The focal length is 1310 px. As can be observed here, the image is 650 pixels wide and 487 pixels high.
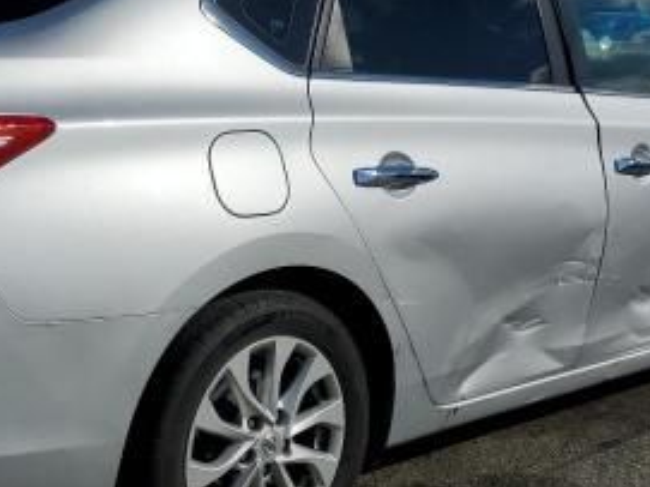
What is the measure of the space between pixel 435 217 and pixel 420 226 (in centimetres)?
6

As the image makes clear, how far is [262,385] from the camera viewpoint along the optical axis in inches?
112

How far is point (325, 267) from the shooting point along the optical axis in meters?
2.88

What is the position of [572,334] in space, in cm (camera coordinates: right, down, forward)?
(67, 25, 364)

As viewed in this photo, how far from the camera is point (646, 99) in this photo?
12.9ft

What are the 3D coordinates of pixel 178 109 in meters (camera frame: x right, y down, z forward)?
(-0.30, -0.27, 2.67)

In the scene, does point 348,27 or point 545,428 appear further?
point 545,428

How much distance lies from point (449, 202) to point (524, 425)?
1.23m

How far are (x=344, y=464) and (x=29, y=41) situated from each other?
1.21m

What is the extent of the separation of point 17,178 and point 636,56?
2.24 meters

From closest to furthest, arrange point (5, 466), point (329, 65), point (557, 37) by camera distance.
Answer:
point (5, 466) < point (329, 65) < point (557, 37)

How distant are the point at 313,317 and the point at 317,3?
2.46 feet

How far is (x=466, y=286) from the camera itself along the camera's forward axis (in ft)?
10.7

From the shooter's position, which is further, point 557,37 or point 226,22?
point 557,37

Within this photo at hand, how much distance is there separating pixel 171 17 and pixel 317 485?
111 centimetres

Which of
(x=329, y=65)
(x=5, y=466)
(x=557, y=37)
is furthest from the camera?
(x=557, y=37)

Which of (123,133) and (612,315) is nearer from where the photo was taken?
(123,133)

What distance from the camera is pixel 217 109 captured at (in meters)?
2.73

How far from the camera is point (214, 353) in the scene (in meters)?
2.69

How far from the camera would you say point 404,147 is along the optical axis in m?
3.09

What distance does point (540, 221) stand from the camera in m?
3.43

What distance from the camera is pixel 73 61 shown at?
259 centimetres

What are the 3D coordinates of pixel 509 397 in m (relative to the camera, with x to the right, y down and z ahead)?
(0.48, 0.40, 3.50)
